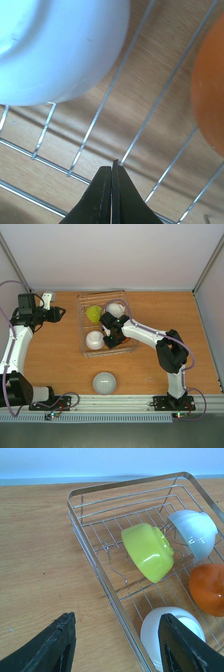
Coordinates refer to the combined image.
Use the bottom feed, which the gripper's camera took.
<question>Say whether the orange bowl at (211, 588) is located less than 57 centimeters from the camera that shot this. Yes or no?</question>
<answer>yes</answer>
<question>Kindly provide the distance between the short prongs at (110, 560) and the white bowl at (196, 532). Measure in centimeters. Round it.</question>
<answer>18 centimeters</answer>
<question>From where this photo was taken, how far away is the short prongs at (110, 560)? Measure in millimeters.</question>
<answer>395 millimeters</answer>
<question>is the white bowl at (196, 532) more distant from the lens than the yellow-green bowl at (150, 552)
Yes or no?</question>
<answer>yes</answer>
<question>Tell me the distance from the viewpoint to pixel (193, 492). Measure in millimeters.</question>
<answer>579 millimeters</answer>
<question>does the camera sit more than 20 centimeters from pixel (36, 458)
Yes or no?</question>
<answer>yes</answer>
